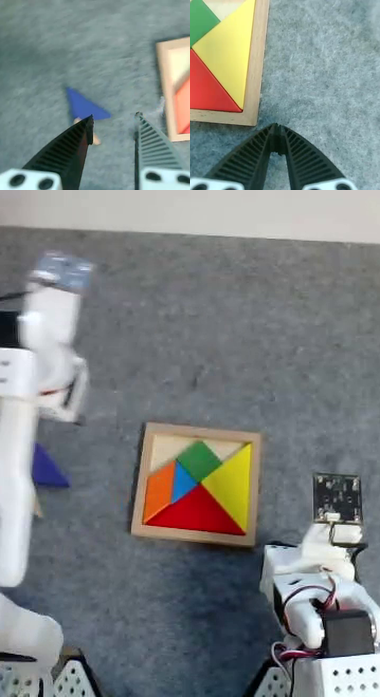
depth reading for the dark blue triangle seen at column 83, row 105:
0.222m
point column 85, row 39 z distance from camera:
0.207m
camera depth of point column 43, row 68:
0.221m
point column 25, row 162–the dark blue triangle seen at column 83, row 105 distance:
0.124m
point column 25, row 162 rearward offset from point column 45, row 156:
0.167m
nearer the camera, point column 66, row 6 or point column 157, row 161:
Point column 157, row 161
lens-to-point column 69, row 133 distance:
0.109m
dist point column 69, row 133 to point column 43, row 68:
0.133m
